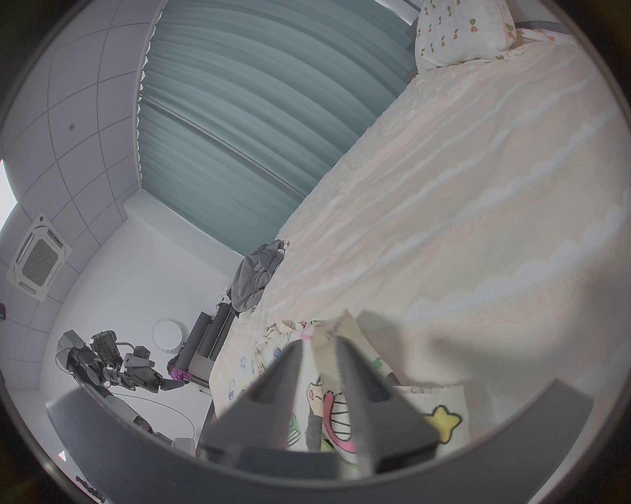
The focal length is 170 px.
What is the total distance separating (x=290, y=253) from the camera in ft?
2.31

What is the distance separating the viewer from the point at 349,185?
479 millimetres

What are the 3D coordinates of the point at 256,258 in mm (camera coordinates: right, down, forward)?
(-291, 31, 815)

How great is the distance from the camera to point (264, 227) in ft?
6.88

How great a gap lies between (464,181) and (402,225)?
0.09m

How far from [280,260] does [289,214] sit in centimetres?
120.2

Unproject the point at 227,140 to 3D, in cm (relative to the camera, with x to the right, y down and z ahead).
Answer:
(-83.6, -107.4, 133.2)

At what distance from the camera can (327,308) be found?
23.9 cm

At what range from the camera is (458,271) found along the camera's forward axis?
0.355ft

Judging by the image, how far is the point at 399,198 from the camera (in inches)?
9.23

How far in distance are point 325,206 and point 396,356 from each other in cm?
54.3

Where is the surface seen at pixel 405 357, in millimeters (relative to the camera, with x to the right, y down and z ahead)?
(70, 82, 110)

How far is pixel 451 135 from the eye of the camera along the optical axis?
0.19m

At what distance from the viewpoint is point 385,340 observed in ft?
0.44

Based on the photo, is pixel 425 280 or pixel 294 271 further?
pixel 294 271

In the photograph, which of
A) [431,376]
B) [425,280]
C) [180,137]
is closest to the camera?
[431,376]

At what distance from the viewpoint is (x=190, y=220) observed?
7.691 ft

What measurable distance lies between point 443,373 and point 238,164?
1.93m

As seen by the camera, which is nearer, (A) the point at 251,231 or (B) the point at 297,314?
(B) the point at 297,314

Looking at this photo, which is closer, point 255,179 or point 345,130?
point 345,130

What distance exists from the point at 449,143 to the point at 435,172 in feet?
0.21

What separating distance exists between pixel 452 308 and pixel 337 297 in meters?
0.15

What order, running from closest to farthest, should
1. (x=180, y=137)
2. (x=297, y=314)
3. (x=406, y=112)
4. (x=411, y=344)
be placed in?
(x=411, y=344)
(x=297, y=314)
(x=406, y=112)
(x=180, y=137)
